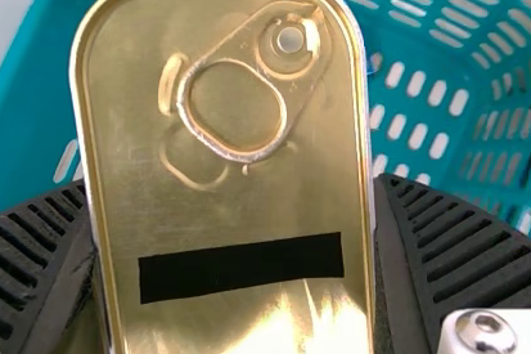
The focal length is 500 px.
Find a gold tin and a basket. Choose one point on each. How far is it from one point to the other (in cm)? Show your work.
Gold tin: at (217, 81), depth ≈ 10.0 cm
Basket: at (520, 7), depth ≈ 28.5 cm
Gap across the image ≈ 16.2 cm
Depth gap = 28.5 - 10.0 = 18.5 cm
Distance = √(gap across the image² + depth gap²) = √(16.2² + 18.5²) = 24.6 cm
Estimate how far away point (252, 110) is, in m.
0.101
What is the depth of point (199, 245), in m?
0.102
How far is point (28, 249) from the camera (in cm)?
9.0
